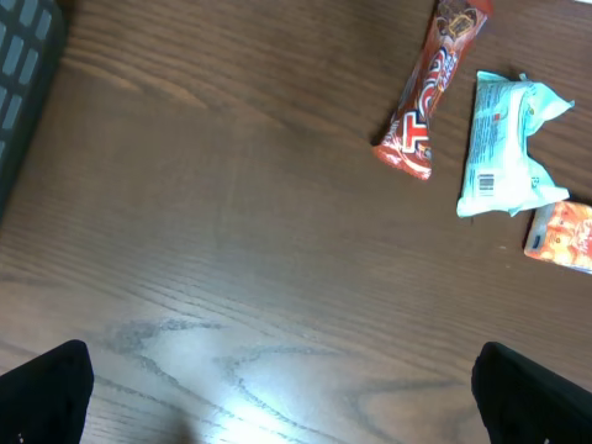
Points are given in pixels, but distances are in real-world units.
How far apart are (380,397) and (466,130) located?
255mm

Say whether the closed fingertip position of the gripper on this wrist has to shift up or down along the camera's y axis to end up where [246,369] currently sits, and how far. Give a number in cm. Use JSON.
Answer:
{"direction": "down", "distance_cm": 9.8}

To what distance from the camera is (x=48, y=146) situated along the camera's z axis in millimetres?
345

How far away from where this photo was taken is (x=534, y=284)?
14.70 inches

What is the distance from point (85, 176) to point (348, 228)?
0.238 metres

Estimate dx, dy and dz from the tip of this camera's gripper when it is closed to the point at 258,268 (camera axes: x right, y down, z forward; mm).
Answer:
(-30, 7, 263)

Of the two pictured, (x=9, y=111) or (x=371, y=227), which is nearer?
(x=9, y=111)

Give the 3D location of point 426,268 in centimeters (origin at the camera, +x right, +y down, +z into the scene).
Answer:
(11.8, 4.2, 36.7)

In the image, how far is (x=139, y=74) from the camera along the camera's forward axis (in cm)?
35.0

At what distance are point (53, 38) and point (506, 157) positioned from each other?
0.379 metres

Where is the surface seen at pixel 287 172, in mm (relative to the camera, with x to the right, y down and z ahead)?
(-7, -45, 359)

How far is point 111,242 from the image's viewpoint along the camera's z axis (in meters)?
0.349

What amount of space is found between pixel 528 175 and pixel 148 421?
1.265ft

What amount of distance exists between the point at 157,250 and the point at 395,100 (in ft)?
0.828

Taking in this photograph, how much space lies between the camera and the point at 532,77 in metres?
0.372

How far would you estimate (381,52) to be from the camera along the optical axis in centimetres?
36.3

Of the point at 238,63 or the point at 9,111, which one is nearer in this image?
the point at 9,111

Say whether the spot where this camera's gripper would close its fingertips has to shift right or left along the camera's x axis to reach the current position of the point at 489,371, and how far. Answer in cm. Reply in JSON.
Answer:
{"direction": "right", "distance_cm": 4.8}

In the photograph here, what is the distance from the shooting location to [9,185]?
33.5 cm

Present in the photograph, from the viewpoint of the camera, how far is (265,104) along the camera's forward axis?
0.357 m

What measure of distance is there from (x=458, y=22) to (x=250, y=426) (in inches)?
15.57

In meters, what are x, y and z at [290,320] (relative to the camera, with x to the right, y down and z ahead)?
(-0.005, 0.088, 0.360)

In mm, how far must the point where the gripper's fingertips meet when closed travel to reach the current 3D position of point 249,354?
278

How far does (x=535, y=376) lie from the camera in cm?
7.5
